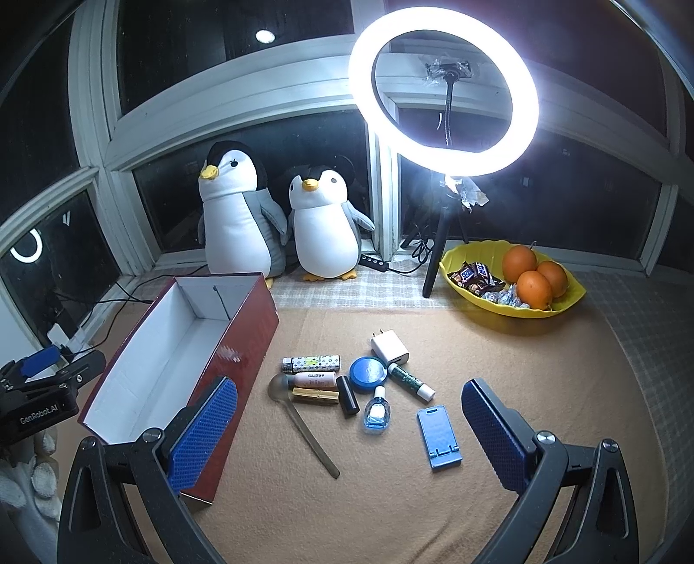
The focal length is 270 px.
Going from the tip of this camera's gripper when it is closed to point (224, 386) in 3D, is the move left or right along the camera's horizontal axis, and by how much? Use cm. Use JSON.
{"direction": "left", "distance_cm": 5.2}

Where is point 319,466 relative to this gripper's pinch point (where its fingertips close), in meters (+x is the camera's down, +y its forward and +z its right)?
(0.147, 0.127, -0.034)

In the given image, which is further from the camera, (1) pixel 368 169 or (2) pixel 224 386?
(1) pixel 368 169

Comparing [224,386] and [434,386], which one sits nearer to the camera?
[224,386]

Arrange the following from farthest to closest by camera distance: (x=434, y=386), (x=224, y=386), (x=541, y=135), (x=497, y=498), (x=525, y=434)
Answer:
(x=541, y=135)
(x=434, y=386)
(x=497, y=498)
(x=224, y=386)
(x=525, y=434)

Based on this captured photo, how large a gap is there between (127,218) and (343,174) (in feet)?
2.016

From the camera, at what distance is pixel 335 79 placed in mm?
323

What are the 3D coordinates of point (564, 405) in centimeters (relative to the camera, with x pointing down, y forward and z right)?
(14.4, 25.9, 29.9)

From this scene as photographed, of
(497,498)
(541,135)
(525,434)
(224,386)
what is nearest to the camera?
(525,434)

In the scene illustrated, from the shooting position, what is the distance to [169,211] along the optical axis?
1.920ft

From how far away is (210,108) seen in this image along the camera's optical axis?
1.173ft

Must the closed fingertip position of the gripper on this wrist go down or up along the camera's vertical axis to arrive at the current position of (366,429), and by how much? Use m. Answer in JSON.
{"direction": "down", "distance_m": 0.113}

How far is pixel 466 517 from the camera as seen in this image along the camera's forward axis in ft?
0.622

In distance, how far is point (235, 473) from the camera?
9.75 inches

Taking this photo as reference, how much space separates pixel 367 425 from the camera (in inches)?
11.07

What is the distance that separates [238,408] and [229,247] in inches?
11.52

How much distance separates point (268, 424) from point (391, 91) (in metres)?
0.518

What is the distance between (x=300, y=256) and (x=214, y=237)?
17.3 centimetres

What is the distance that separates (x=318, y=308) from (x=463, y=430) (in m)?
0.298

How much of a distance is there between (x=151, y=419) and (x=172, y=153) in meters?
0.577

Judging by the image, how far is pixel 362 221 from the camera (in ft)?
1.529

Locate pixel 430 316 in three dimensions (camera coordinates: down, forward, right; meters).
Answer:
(0.023, 0.418, 0.132)

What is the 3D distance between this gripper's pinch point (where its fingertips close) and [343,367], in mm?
238

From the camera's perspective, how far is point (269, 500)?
0.224 meters

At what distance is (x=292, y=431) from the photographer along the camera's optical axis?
29.1 cm

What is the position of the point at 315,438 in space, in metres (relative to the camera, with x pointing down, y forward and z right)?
(0.161, 0.283, -0.039)
